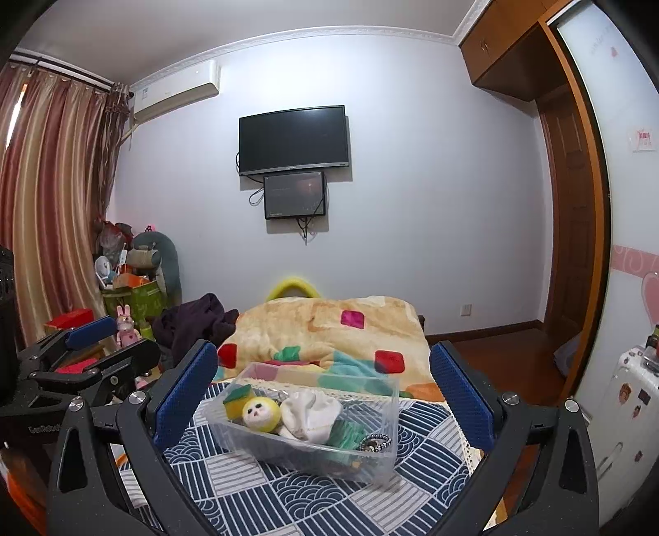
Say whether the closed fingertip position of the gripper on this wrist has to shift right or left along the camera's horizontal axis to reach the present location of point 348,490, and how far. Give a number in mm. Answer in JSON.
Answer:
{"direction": "right", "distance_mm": 31}

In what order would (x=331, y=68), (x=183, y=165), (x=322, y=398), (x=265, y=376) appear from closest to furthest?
(x=322, y=398)
(x=265, y=376)
(x=331, y=68)
(x=183, y=165)

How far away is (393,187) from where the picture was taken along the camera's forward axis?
5.091ft

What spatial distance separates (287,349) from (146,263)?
1447 millimetres

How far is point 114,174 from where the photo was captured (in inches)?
62.88

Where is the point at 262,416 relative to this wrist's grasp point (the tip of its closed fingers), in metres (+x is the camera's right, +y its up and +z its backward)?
(-0.072, -0.131, -0.132)

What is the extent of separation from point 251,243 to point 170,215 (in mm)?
721

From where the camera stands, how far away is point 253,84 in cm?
146.0

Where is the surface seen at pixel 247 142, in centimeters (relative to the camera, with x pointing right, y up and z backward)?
(-49.5, 87.9, -148.8)

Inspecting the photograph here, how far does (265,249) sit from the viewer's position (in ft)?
5.55

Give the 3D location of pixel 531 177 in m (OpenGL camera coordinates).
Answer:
(1.698, 0.786, -1.428)

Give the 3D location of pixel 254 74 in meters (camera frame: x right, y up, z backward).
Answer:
(-0.512, 1.514, -1.441)

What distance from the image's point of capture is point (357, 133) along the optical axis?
1.50 m

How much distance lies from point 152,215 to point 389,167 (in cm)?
183.1

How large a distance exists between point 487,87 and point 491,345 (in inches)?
80.89

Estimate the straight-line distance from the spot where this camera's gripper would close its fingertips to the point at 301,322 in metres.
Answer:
0.77

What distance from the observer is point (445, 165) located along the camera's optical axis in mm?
1491

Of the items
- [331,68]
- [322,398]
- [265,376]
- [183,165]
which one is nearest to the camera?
[322,398]

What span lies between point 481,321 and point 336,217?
1.38 metres

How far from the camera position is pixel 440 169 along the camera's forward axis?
150.1cm

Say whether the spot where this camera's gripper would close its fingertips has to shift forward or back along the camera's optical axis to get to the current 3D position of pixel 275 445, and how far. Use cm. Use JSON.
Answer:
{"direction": "forward", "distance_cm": 12.3}

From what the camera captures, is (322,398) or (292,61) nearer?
(322,398)

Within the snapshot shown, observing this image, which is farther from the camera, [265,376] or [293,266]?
[293,266]

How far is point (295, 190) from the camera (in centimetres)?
152.8

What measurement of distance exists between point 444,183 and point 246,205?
4.443 feet

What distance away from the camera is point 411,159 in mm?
1505

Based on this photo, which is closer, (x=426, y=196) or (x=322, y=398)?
(x=322, y=398)
